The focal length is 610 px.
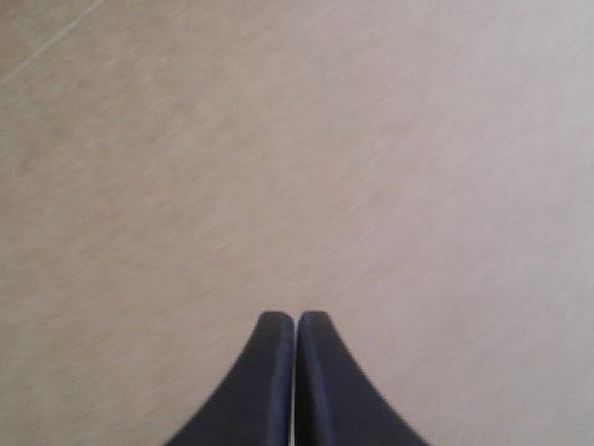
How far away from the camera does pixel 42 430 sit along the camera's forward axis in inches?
9.97

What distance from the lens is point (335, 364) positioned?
97 millimetres

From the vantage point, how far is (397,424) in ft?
0.27

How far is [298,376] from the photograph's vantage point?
100 mm

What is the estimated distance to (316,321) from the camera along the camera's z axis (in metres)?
0.12

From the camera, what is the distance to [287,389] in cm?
9.4
